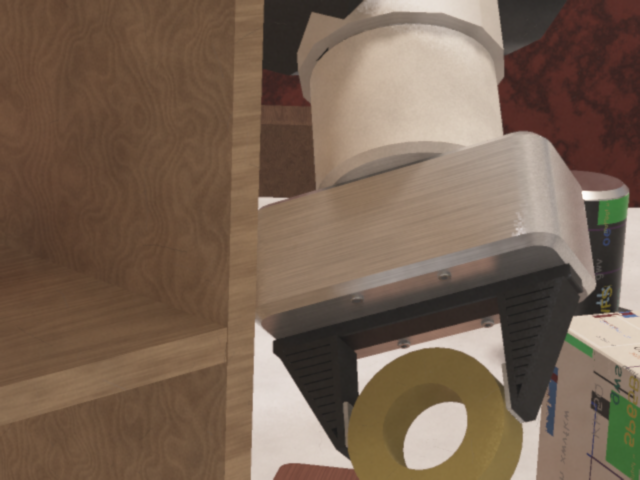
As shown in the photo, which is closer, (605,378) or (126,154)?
(126,154)

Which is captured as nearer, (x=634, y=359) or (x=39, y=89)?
(x=39, y=89)

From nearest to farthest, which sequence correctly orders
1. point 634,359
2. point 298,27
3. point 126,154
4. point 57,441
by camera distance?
point 126,154, point 57,441, point 298,27, point 634,359

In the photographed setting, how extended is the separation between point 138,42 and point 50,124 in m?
0.061

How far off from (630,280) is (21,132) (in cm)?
80.1

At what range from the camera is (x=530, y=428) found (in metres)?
1.053

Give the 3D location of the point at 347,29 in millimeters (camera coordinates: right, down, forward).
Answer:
(10, -80, 676)

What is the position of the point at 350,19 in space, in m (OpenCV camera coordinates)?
(0.012, -0.084, 0.673)

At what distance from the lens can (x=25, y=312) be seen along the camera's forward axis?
0.583 meters

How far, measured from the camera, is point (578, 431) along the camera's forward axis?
0.776 meters

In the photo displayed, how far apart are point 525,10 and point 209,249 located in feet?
0.722

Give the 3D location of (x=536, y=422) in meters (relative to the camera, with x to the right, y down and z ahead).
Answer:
(0.130, 0.109, 1.063)

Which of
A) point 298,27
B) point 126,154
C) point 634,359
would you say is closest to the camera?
point 126,154

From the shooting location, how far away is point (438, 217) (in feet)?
2.070

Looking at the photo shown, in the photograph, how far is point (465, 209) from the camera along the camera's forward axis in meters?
0.627

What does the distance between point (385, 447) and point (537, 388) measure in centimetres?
5.7

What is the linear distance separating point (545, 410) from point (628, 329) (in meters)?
0.054

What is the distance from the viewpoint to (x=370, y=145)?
0.648m

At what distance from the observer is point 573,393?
778mm

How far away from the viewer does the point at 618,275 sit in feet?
3.747

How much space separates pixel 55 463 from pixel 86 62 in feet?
0.508

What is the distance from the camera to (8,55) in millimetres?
638
